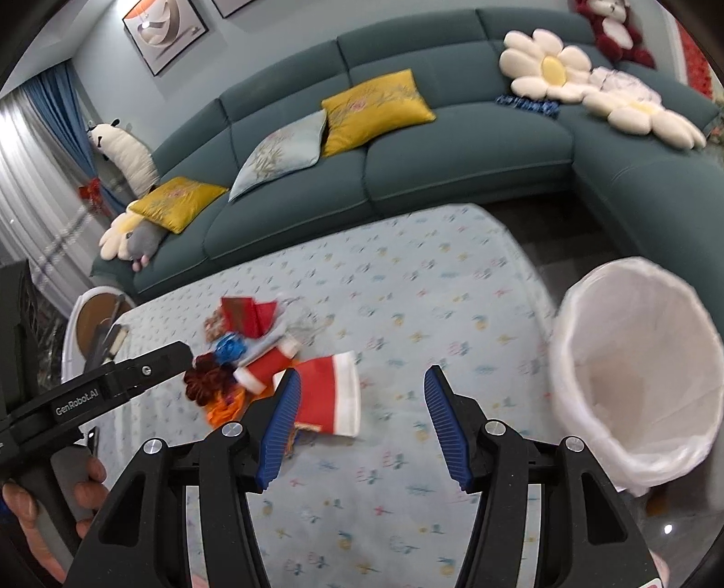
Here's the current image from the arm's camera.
### Which is the more distant of the point at column 538, row 168 and the point at column 168, row 187? Reply in plain English.
The farther one is the point at column 168, row 187.

### What's the range from the camera to the point at column 491, row 85? Reply in plain English.
About 90.9 cm from the camera.

### Which is more close to camera, the point at column 449, row 117 or the point at column 225, row 263? Reply in plain English.
The point at column 449, row 117, it seems.

